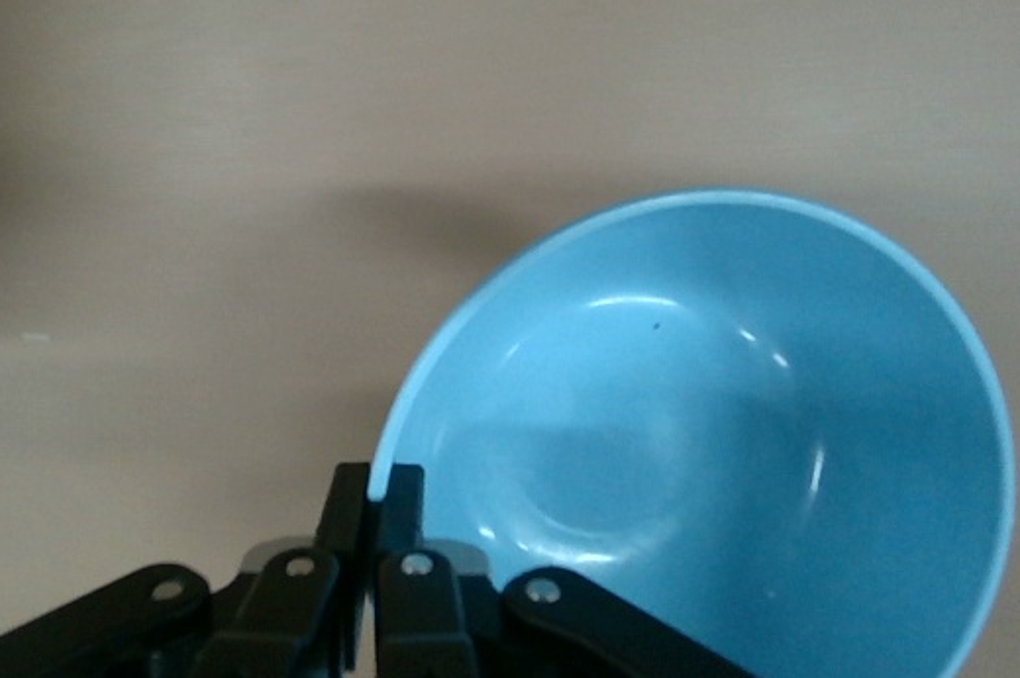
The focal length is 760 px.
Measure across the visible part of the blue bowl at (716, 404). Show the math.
Real size ≈ 12.1 cm
Edges: (454, 315), (1009, 532)
Size in pixels = √((1009 − 454)² + (532 − 315)²) = 596 px
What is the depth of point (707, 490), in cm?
19.5
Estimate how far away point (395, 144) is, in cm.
24.1
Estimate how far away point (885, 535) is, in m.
0.17
